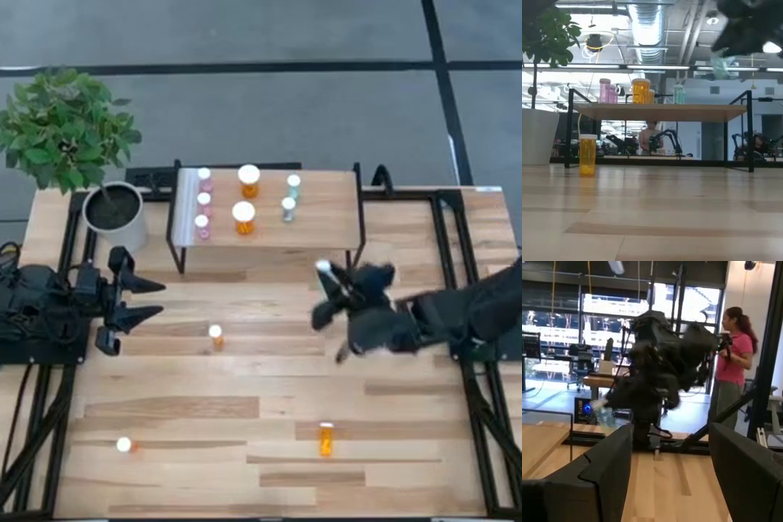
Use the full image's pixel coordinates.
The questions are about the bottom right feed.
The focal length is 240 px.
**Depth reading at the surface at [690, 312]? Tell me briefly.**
4.03 metres or so.

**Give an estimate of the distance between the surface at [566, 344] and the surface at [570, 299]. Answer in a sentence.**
My estimate is 0.75 metres.

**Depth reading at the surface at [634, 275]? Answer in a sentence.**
The camera is 3.91 metres from the surface at [634, 275].

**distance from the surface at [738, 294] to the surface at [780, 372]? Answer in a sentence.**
It's about 1.47 metres.

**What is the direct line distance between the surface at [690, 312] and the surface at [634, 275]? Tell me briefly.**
About 1.12 metres, straight-line.

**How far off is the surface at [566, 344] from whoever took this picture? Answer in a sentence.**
It's about 3.91 metres away.

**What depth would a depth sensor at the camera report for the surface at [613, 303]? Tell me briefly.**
Roughly 3.89 metres.

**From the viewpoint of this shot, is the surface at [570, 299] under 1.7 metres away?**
no

